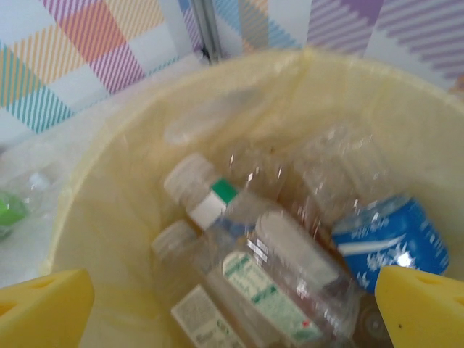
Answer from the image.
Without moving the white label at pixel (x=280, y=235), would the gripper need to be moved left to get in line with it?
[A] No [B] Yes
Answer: A
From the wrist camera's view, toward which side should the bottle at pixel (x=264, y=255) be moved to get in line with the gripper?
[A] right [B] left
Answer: B
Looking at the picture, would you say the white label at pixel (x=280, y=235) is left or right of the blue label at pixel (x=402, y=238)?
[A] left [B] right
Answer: A
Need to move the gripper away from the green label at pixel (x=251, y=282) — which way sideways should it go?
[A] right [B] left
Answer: B
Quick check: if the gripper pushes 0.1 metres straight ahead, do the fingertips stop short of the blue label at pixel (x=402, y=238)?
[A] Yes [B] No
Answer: B
